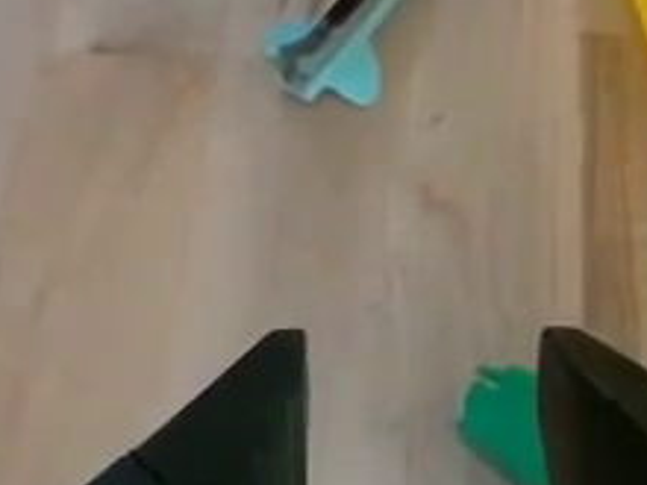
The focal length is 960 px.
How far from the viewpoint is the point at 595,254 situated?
0.688 ft

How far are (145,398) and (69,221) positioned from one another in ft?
0.152

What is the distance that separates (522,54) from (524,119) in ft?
0.059

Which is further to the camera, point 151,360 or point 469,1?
point 469,1

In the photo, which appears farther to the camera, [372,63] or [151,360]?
[372,63]

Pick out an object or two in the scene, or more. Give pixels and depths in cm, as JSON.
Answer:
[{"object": "small green staple remover", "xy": [501, 427], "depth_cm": 18.9}]

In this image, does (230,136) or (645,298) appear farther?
(230,136)

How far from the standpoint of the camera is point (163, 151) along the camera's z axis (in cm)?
22.7

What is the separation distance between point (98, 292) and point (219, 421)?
0.138 m

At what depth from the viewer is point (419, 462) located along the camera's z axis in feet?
0.642

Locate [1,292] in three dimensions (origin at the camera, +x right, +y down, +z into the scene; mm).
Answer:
(-72, 11, 217)

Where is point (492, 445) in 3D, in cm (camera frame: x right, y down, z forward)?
(3.4, 4.0, 19.0)

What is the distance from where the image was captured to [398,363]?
204 millimetres

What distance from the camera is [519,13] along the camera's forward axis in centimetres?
23.4

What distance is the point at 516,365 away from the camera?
0.198 m

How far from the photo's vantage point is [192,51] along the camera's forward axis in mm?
237

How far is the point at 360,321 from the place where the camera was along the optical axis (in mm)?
208

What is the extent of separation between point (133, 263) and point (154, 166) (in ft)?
0.080
